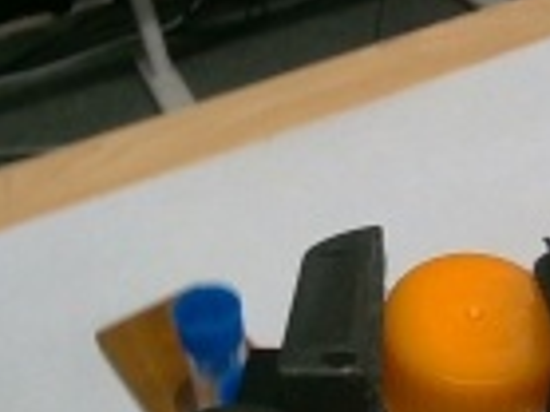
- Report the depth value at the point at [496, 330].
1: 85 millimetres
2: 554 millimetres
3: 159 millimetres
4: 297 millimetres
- 1: 85 millimetres
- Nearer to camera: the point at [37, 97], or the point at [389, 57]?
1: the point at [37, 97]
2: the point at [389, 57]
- 2: the point at [389, 57]
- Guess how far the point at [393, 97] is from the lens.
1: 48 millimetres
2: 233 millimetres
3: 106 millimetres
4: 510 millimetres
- 4: 510 millimetres
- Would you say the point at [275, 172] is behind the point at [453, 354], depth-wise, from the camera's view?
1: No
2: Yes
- 2: Yes
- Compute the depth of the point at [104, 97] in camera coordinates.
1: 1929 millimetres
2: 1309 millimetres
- 1: 1929 millimetres
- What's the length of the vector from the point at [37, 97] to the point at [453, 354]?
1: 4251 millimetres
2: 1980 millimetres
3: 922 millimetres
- 2: 1980 millimetres
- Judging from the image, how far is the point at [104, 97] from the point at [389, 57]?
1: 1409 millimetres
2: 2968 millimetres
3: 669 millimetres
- 1: 1409 millimetres
